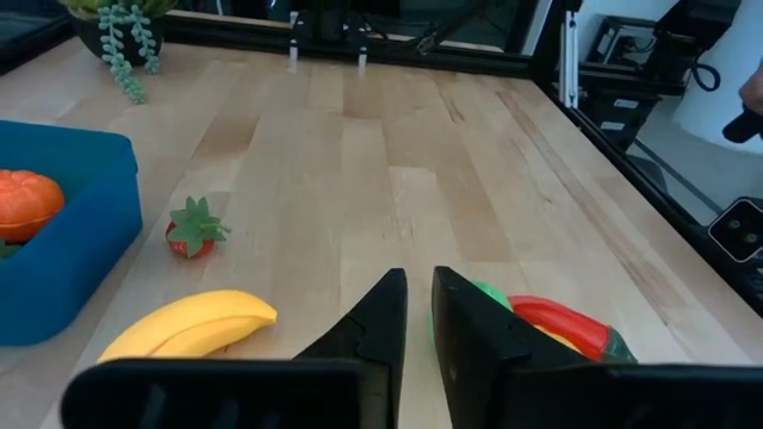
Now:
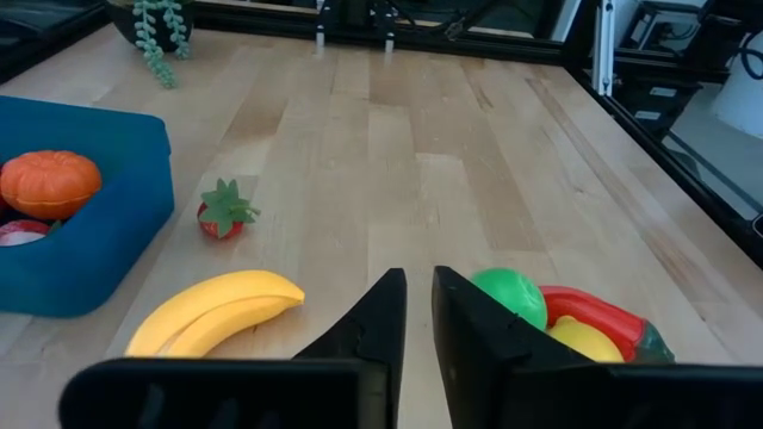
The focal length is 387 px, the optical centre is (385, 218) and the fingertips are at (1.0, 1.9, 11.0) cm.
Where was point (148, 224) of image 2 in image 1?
[113, 245]
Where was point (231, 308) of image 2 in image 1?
[202, 329]
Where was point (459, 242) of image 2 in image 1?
[432, 254]
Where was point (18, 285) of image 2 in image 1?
out of view
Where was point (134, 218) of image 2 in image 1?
[98, 239]
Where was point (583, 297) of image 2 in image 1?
[552, 306]
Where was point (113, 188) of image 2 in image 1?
[76, 208]
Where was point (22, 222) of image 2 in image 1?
out of view
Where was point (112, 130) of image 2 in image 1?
[75, 149]
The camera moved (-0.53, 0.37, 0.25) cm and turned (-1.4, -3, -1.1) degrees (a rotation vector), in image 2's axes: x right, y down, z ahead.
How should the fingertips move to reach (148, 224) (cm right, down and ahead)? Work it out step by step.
Match in image 1: (113, 245)
Lens distortion: small
Without the rotation = (113, 245) rotated by (1.4, 3, 1.1) degrees = (142, 230)
Shift in x = 142 − 148 = -6 px, too small to triangulate
Estimated depth ≈ 25.3 cm
Right of the camera = (x − centre x) × depth / focal length = (148 − 385) × 25.3 / 387 = -15.5 cm
Down from the camera = (y − centre y) × depth / focal length = (224 − 218) × 25.3 / 387 = 0.4 cm
Offset = (right, down, depth) − fingertips = (-15.5, 0.4, 25.3) − (1.0, 1.9, 11.0) = (-16.5, -1.5, 14.3) cm
Would the fingertips close on that exact spot? no
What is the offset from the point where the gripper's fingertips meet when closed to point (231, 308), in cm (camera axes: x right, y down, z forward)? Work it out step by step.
Match in image 1: (202, 329)
Lens distortion: small
Without the rotation = (202, 329) rotated by (1.4, 3, 1.1) degrees = (225, 313)
Shift in x = 225 − 231 = -6 px, too small to triangulate
Estimated depth ≈ 19.6 cm
Right of the camera = (x − centre x) × depth / focal length = (231 − 385) × 19.6 / 387 = -7.8 cm
Down from the camera = (y − centre y) × depth / focal length = (308 − 218) × 19.6 / 387 = 4.6 cm
Offset = (right, down, depth) − fingertips = (-7.8, 4.6, 19.6) − (1.0, 1.9, 11.0) = (-8.8, 2.7, 8.6) cm
Would the fingertips close on that exact spot? no
